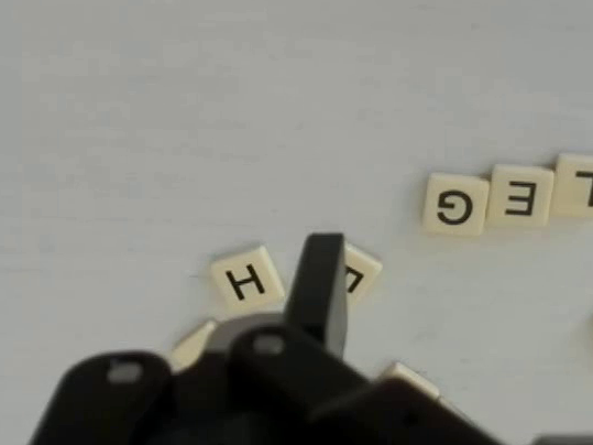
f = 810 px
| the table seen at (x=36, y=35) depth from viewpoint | 233 mm |
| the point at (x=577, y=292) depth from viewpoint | 250 mm |
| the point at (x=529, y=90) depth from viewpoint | 222 mm |
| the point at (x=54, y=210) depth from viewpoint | 260 mm |
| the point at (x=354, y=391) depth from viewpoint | 99 mm |
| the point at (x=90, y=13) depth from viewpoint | 228 mm |
